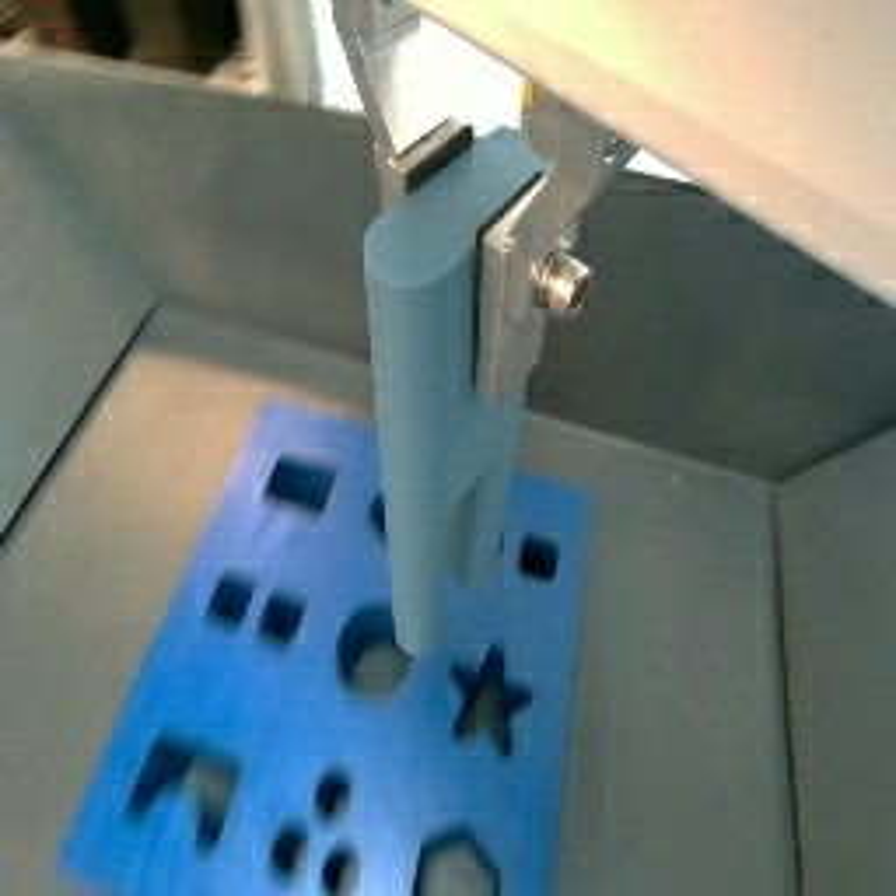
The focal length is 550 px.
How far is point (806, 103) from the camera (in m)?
0.060
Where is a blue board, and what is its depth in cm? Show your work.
Location: (274, 733)
Edge pixels: (157, 645), (567, 687)
Apparent size = √((567 - 157)² + (687 - 645)²) = 412 px
True size ≈ 22.7 cm
Depth = focal length × true size / apparent size = 550 × 22.7 / 412 = 30.3 cm
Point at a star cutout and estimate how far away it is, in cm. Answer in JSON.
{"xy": [491, 705], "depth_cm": 32.6}
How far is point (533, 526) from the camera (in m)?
0.337
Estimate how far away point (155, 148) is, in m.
0.405
